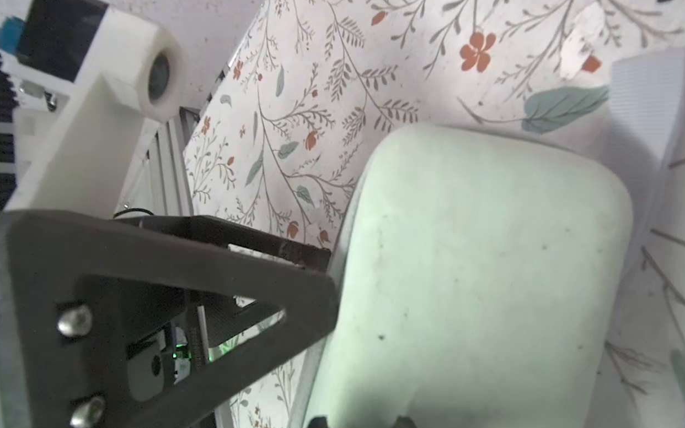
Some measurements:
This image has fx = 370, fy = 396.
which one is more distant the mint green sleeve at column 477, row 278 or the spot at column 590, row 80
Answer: spot at column 590, row 80
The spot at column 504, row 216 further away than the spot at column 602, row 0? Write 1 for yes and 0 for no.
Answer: 0
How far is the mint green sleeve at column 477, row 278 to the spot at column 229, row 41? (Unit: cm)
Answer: 45.8
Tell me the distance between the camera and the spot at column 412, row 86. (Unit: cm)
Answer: 19.6
